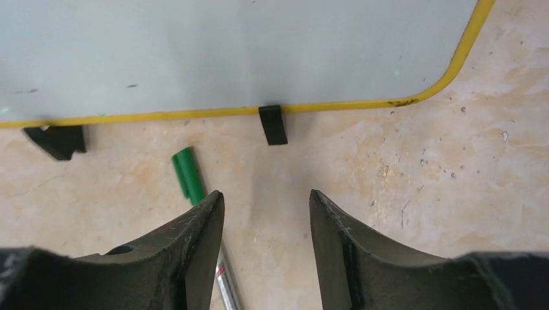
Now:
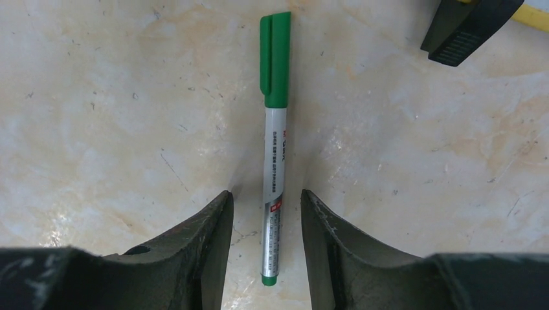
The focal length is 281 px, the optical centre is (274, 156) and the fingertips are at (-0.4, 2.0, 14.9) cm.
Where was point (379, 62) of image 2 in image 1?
[253, 154]
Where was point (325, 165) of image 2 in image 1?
[246, 232]
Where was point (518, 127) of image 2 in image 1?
[367, 160]
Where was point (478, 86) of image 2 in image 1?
[323, 144]
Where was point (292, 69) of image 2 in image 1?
[203, 177]
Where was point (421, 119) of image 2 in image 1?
[296, 178]
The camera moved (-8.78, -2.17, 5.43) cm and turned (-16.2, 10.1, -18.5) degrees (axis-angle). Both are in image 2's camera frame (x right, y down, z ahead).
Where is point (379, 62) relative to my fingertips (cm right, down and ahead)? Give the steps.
Same point in image 1: (253, 154)
Lens distortion: small
Corrected for the turn = (253, 154) rotated by (16.2, -10.1, 18.5) degrees = (216, 56)
Disparity in x = 216 − 379 = -163 px
Pixels from centre = 216 − 274 = -58 px
Depth = (focal length × move right − pixels from centre × move ahead) / disparity = (281 × (-8.78) − (-58) × 5.43) / (-163) = (-2467.18 − (-314.94)) / (-163) = -2152.24 / (-163) = 13.2 cm
Right of the camera = (x − centre x) × depth / focal length = (379 − 274) × 13.2 / 281 = 4.9 cm
Down from the camera = (y − centre y) × depth / focal length = (62 − 156) × 13.2 / 281 = -4.4 cm
Offset = (right, down, depth) − fingertips = (4.9, -4.4, 13.2) − (-0.4, 2.0, 14.9) = (5.3, -6.4, -1.7) cm
Would the fingertips close on that exact spot? no
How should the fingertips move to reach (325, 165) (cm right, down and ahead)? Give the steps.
Same point in image 1: (246, 232)
Lens distortion: small
Corrected for the turn = (246, 232) rotated by (16.2, -10.1, 18.5) degrees = (186, 132)
Disparity in x = 186 − 325 = -139 px
Pixels from centre = 186 − 274 = -88 px
Depth = (focal length × move right − pixels from centre × move ahead) / disparity = (281 × (-8.78) − (-88) × 5.43) / (-139) = (-2467.18 − (-477.84)) / (-139) = -1989.34 / (-139) = 14.3 cm
Right of the camera = (x − centre x) × depth / focal length = (325 − 274) × 14.3 / 281 = 2.6 cm
Down from the camera = (y − centre y) × depth / focal length = (165 − 156) × 14.3 / 281 = 0.5 cm
Offset = (right, down, depth) − fingertips = (2.6, 0.5, 14.3) − (-0.4, 2.0, 14.9) = (3.0, -1.5, -0.6) cm
Would the fingertips close on that exact spot? maybe
